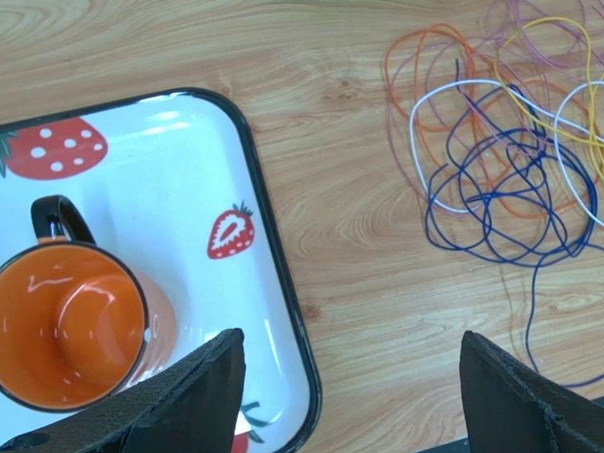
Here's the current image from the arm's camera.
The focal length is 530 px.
In the gripper's forward direction, the gap from the tips to the strawberry-print tray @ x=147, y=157 measures 22.1 centimetres.
Depth-wise, along the approach, the orange mug @ x=75, y=333 lies in front of the fingers by 11.0 centimetres.
Relative to my fingers, the strawberry-print tray is on my left.
The side of the gripper that the orange mug @ x=75, y=333 is on is the left.
